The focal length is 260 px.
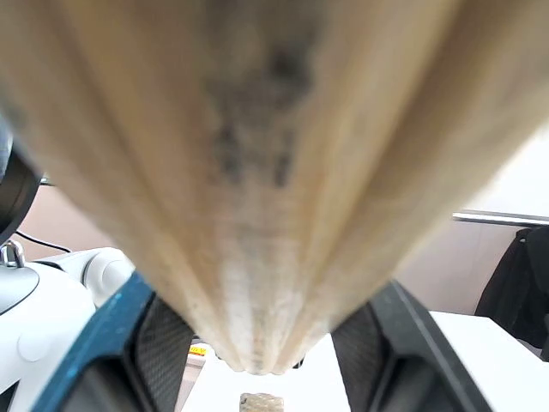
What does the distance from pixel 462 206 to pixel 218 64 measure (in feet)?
0.200

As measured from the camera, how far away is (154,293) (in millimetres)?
65

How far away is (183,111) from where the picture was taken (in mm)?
49

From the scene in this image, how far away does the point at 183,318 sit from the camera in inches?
2.97

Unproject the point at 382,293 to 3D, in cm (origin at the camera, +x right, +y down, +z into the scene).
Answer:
(2.8, 1.8, 6.5)

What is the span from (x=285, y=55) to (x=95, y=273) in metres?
0.296

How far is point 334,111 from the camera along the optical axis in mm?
49

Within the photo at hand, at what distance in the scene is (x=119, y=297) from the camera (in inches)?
2.46

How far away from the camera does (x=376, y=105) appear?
50mm

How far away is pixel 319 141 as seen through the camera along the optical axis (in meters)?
0.050

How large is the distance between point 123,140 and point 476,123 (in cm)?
7.0

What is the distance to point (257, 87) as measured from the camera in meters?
0.046

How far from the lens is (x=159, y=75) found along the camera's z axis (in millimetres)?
47

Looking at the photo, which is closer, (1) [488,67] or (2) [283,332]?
(1) [488,67]

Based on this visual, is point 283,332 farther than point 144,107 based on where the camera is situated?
Yes

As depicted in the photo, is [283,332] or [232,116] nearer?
[232,116]

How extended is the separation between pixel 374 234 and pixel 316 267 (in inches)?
0.60

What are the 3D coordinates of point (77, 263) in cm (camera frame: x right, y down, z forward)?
(-19.0, 4.3, 25.8)

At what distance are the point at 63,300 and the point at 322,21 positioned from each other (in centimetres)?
23.2

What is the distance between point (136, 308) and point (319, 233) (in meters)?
0.045

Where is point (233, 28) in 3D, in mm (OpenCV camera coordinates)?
(-6, -32, 43)
